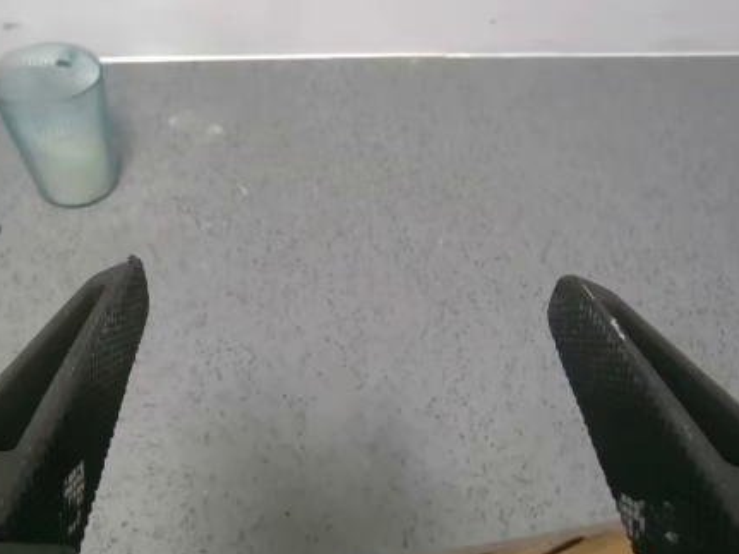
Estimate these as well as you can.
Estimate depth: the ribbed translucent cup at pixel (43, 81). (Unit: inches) 17.5in
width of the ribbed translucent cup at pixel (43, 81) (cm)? 7.6cm
